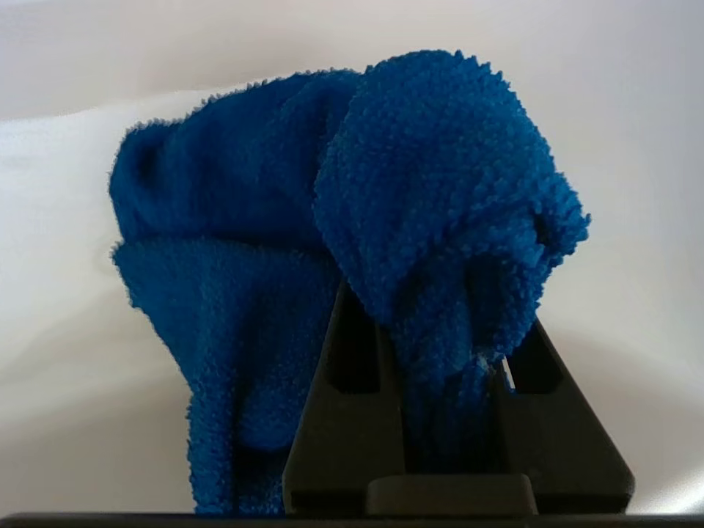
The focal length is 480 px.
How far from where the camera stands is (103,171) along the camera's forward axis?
191mm

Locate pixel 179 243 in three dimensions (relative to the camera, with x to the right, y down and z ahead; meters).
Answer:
(-0.050, -0.006, 0.144)

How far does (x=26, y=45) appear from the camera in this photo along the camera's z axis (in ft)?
0.584

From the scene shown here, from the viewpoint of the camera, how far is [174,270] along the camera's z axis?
0.143 m

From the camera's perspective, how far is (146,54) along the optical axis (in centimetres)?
18.6

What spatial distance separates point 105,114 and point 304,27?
0.084 meters

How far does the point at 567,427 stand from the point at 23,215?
0.658 ft

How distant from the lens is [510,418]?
8.1 centimetres

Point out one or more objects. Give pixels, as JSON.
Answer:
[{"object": "blue towel", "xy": [350, 205]}]

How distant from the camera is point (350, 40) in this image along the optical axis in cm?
19.5

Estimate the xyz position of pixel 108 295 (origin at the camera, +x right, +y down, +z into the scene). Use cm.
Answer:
(-10.0, 1.3, 20.3)

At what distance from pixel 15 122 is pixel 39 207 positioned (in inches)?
1.23

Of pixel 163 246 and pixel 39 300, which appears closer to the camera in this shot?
pixel 163 246

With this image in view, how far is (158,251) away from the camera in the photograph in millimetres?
147

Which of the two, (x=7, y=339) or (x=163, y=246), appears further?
(x=7, y=339)

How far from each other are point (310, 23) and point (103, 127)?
0.090 metres

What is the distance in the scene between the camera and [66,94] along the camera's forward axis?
18.4 cm

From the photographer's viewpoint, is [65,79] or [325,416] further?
[65,79]
